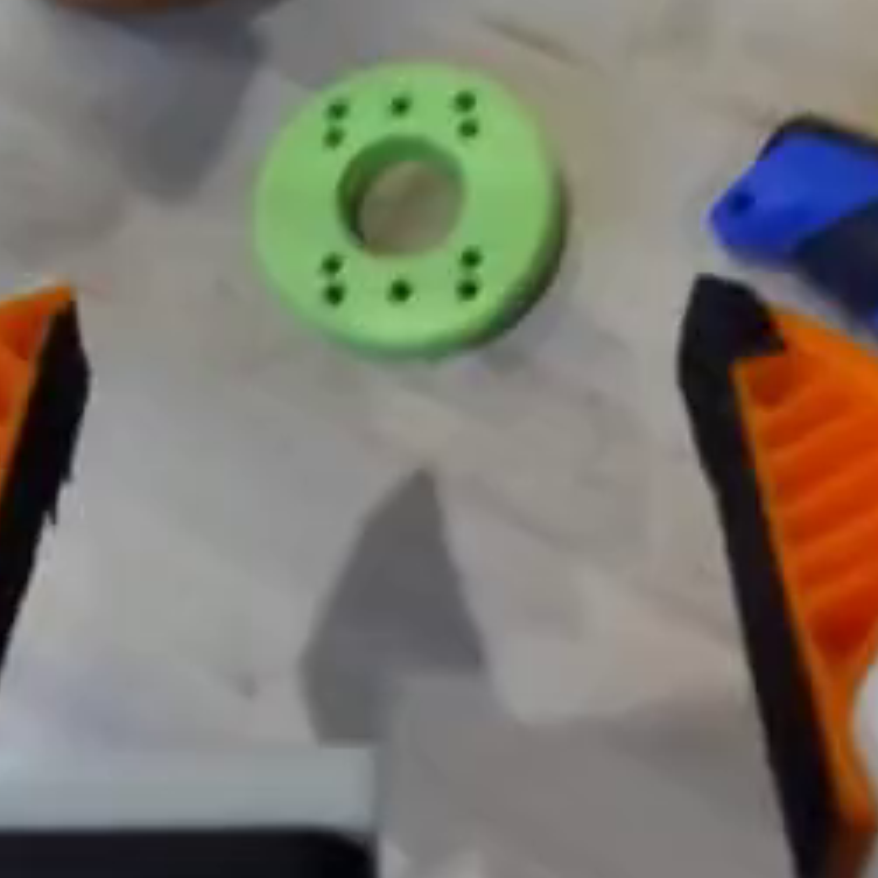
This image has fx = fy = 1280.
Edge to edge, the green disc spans 3.5 in.
